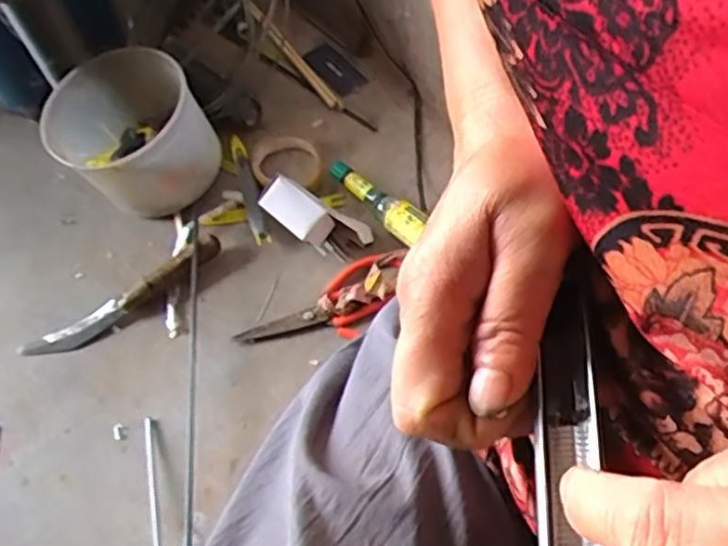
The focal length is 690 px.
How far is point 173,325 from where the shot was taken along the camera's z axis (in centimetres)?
75.8

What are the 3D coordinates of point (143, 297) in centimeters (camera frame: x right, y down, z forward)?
(-23.4, 2.7, 76.6)

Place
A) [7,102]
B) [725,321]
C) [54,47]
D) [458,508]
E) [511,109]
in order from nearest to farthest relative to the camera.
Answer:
[725,321] → [511,109] → [458,508] → [54,47] → [7,102]

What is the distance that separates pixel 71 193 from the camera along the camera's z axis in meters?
0.89

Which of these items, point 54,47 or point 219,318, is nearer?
point 219,318

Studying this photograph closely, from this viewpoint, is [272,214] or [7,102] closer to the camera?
[272,214]

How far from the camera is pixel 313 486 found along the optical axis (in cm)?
29.1

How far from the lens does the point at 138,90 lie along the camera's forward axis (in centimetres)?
84.2

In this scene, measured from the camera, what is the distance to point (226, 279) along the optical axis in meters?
0.78

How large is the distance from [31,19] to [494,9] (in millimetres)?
692

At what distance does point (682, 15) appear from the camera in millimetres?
153

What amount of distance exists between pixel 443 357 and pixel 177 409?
1.837ft

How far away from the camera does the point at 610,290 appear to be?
217 millimetres

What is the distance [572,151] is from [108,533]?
622 millimetres

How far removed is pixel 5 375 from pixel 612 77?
75.1cm

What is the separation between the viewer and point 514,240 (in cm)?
20.3

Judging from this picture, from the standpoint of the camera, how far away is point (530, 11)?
7.18 inches

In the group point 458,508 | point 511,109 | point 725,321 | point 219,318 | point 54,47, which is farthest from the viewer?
point 54,47

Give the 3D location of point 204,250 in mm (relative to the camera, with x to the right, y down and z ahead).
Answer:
(-173, -24, 781)

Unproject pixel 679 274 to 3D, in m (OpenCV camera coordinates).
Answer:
(0.087, 0.000, 0.180)

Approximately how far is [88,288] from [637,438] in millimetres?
686

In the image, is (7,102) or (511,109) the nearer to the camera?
(511,109)

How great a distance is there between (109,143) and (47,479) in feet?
1.25
